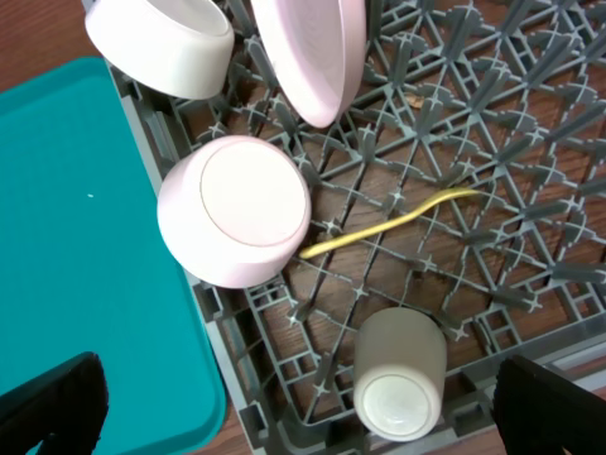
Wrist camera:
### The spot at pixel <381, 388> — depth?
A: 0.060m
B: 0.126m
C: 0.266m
C

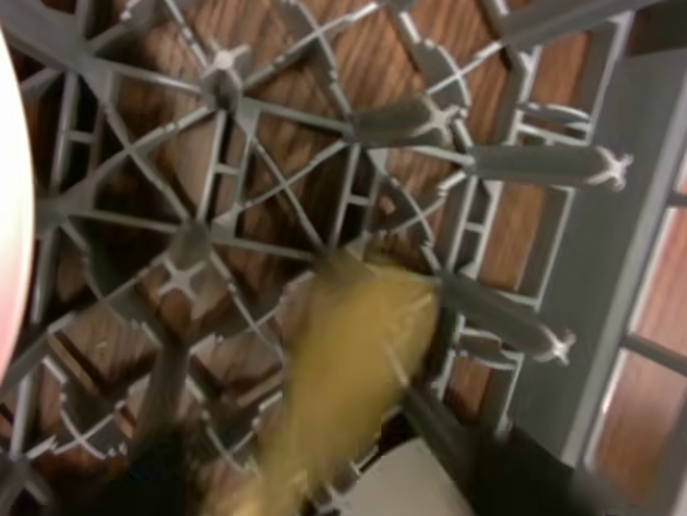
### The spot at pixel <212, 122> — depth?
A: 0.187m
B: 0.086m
A

